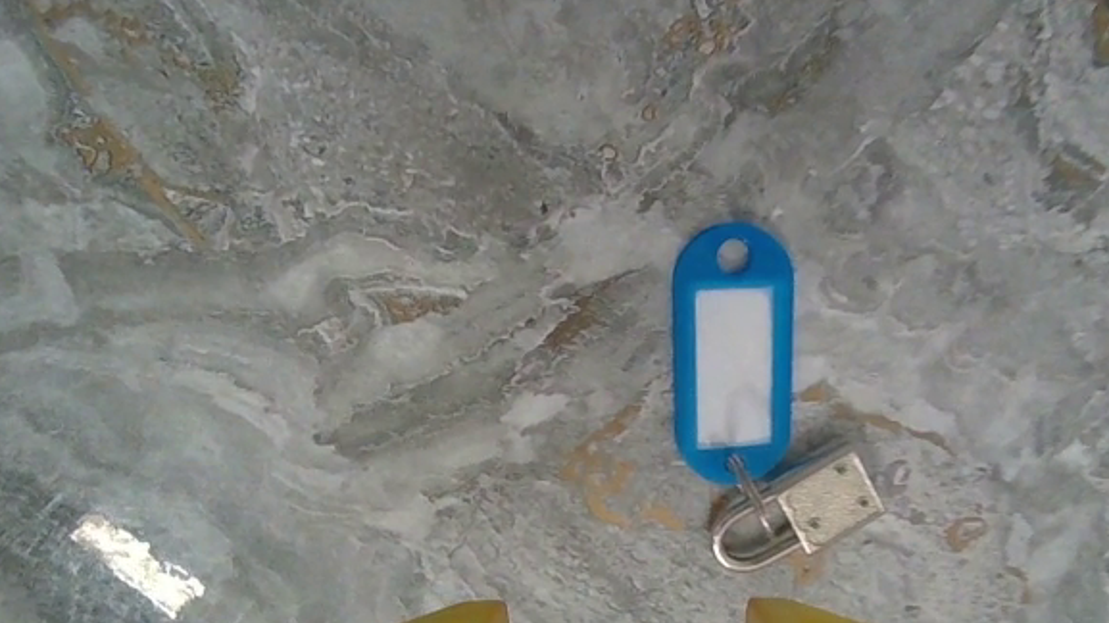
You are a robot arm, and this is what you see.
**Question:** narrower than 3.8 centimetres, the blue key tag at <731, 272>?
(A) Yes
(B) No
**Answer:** A

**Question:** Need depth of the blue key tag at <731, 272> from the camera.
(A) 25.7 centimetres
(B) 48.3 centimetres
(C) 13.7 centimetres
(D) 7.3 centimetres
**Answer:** C

